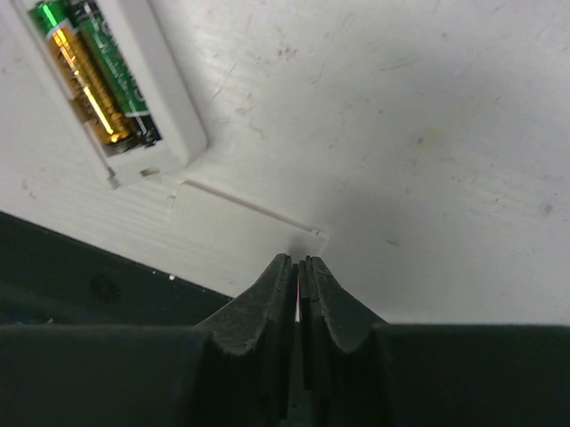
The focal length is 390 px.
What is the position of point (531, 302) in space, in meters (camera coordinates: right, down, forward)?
(0.105, 0.038, 0.158)

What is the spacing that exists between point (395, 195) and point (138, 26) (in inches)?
3.99

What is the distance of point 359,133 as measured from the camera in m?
0.14

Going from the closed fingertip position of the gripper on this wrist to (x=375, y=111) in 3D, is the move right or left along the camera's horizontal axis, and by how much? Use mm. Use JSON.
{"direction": "right", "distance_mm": 26}

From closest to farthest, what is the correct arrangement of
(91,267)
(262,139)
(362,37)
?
(362,37), (262,139), (91,267)

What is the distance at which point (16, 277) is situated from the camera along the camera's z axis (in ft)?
0.61

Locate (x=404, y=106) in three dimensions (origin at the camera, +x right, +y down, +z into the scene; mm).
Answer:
(41, -36, 128)

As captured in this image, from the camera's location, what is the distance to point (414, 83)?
12.4 centimetres

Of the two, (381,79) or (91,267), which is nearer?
(381,79)

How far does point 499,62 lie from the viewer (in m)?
0.12

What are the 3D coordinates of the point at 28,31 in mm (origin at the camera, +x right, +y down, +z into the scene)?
(-73, -52, 113)

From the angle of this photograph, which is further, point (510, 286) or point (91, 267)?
point (91, 267)

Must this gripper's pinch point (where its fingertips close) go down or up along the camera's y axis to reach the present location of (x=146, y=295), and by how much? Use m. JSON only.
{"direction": "down", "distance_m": 0.020}

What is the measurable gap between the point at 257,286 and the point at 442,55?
91 mm

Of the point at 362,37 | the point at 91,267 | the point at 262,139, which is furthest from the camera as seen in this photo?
the point at 91,267

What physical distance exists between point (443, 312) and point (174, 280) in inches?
4.75

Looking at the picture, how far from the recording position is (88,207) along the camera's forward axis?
0.16m

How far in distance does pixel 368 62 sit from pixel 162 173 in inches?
3.03

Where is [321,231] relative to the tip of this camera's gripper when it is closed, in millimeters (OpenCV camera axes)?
(10, -11, 6)

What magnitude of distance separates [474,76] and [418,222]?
0.06 metres

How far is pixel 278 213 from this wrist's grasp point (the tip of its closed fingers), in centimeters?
2.0

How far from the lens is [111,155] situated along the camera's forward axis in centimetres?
13.0

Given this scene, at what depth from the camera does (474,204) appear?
141mm

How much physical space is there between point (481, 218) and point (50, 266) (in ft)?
0.62

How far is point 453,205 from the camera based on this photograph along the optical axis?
0.467ft

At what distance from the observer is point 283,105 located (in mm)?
134

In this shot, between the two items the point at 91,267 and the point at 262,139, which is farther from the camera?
the point at 91,267
